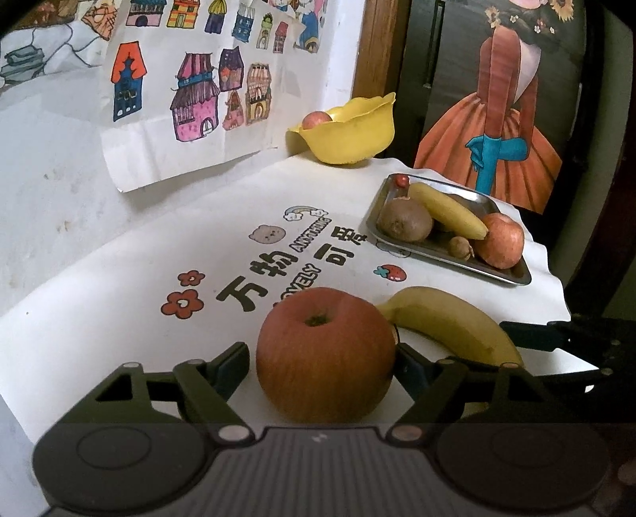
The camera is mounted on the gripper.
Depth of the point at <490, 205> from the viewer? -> ~0.458 m
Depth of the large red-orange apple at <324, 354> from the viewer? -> ~0.112 m
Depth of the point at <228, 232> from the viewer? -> ~0.288 m
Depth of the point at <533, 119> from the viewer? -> ~0.720 m
